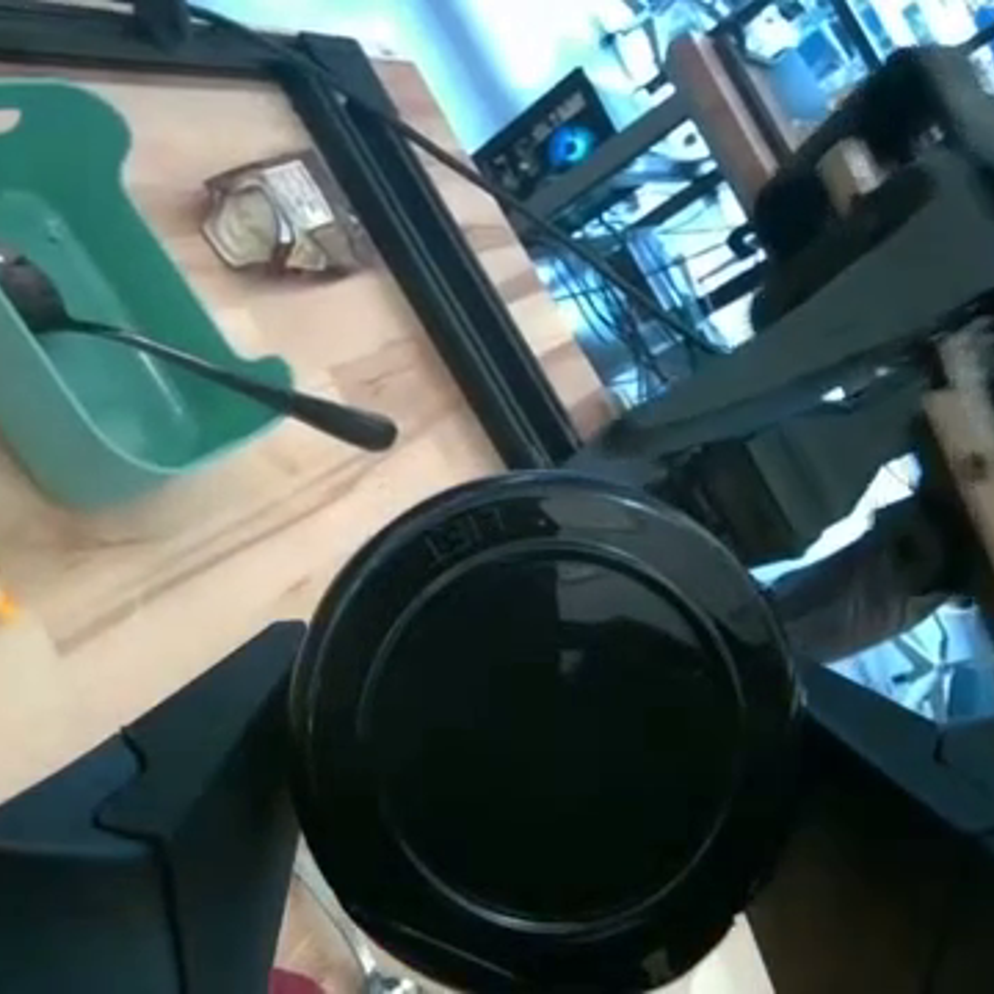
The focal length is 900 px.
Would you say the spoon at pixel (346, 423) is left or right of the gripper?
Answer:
Left.
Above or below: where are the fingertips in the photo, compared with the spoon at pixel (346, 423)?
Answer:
In the photo, the fingertips are below the spoon at pixel (346, 423).
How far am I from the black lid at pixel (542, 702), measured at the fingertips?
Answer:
Something like 1.3 in.
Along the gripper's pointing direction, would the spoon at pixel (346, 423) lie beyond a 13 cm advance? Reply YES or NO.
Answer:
YES
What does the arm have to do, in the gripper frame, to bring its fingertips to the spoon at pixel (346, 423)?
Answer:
Go 1.7 in to the left, 1.4 in down and 9.6 in forward.
